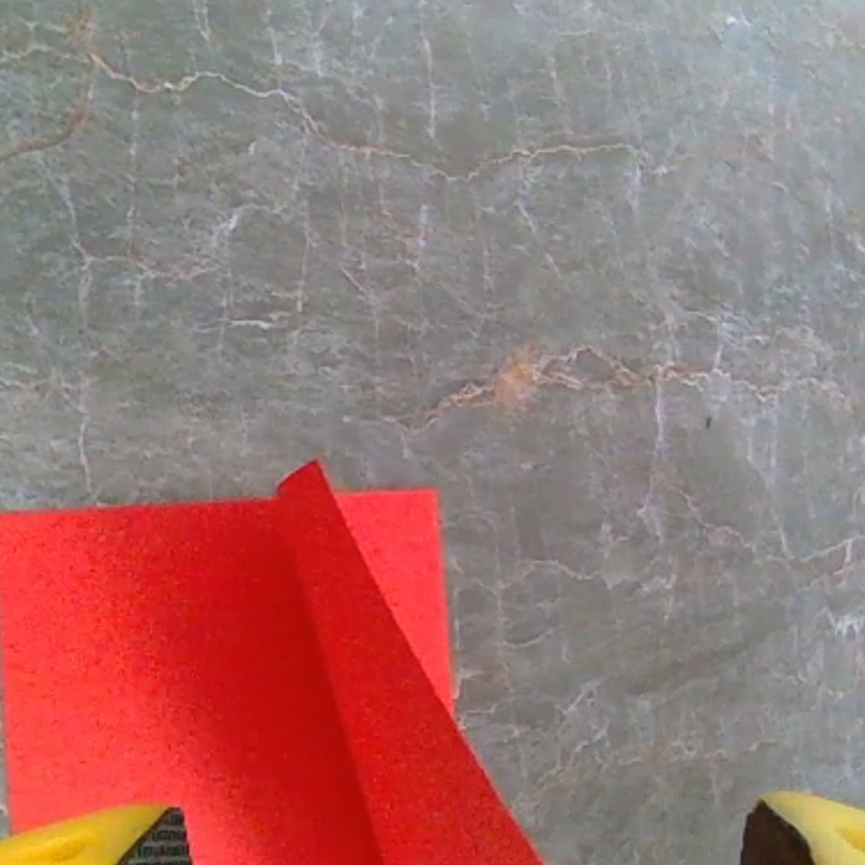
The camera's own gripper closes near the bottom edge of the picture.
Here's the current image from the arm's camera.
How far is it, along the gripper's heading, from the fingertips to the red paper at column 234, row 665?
Measured along the approach axis, the fingertips are short of the red paper at column 234, row 665 by 7.0 centimeters.

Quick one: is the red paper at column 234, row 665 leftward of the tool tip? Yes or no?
Yes.

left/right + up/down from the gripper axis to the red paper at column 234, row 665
Aligning the claw with the red paper at column 234, row 665 in the gripper's own frame takes 4.2 centimeters left and 2.8 centimeters down.

